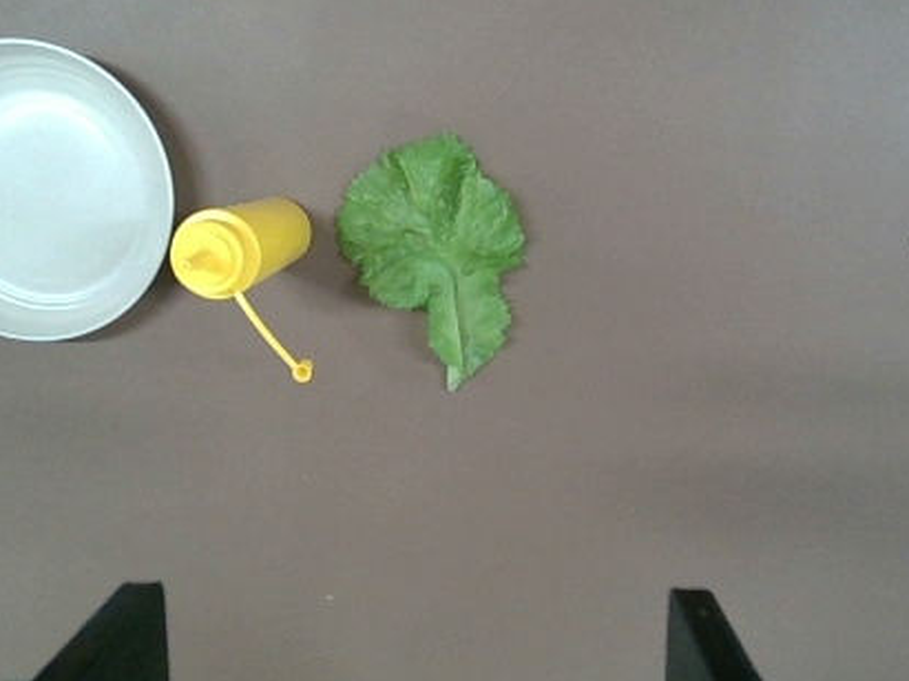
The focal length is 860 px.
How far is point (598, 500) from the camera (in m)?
0.617
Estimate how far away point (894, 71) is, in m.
0.559
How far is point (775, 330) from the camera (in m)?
0.592
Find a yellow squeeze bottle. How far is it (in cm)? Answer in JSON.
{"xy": [233, 248], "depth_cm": 43.5}
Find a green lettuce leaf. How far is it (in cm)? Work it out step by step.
Pixel: (427, 228)
Edges: (375, 166), (507, 326)
Size in pixels = √((507 − 375)² + (326 − 166)²) = 207 px
Actual size ≈ 13.9 cm
Distance from the camera = focal length × actual size / size in pixels = 860 × 13.9 / 207 = 57.7 cm
